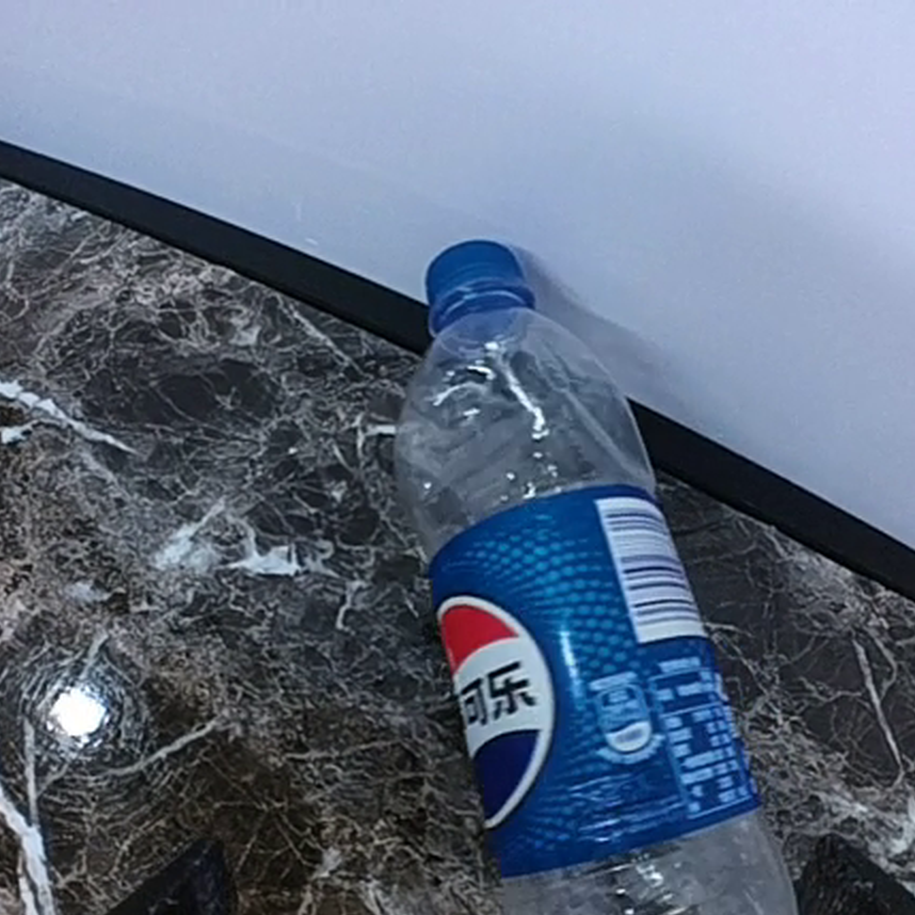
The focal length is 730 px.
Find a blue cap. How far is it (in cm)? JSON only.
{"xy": [476, 276], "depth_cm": 20.2}
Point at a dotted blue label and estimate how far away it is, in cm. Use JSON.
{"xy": [600, 726], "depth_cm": 13.7}
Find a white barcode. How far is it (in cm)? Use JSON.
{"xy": [655, 587], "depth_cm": 15.1}
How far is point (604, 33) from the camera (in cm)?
16.0
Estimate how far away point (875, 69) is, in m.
0.137
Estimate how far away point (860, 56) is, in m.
0.136
